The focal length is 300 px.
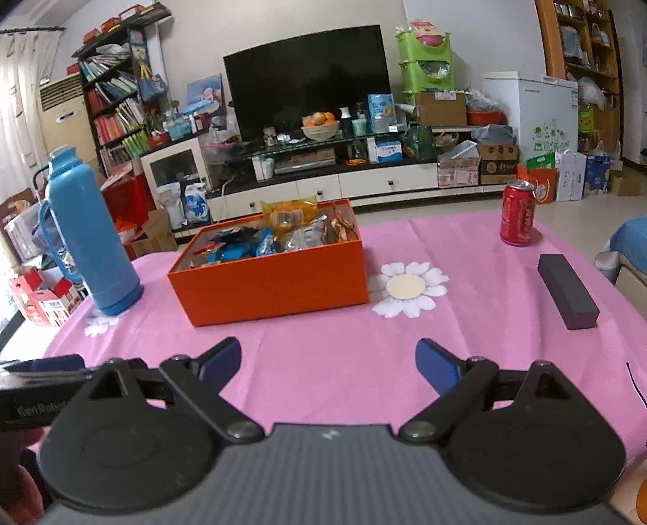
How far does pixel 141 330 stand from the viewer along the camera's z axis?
1.499 feet

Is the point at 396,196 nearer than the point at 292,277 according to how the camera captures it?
No

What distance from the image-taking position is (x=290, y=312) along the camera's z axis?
425mm

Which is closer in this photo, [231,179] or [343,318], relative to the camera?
[343,318]

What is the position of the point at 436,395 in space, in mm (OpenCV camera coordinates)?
(107, 133, 281)

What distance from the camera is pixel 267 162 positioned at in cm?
165.5

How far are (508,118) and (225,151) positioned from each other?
1806 millimetres

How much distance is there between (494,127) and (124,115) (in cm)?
255.5

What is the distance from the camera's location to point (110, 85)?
4.925ft

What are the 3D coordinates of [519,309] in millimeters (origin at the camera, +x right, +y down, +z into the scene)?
(257, 56, 359)

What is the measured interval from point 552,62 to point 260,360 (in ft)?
9.395

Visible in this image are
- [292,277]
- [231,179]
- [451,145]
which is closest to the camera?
[292,277]

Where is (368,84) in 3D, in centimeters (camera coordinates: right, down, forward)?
(21.5, -111.8, 157.6)

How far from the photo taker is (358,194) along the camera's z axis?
167.3cm

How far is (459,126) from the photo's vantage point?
155.5 centimetres

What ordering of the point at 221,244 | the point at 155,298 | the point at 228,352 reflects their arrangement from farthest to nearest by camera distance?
1. the point at 155,298
2. the point at 221,244
3. the point at 228,352

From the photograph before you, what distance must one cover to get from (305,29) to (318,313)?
7.154ft

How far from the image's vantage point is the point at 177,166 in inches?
68.17

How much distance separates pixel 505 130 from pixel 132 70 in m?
2.594

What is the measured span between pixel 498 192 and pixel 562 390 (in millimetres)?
1959

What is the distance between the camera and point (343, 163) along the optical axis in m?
1.676

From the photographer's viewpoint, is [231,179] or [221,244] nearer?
[221,244]

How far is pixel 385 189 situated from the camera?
165.3 cm
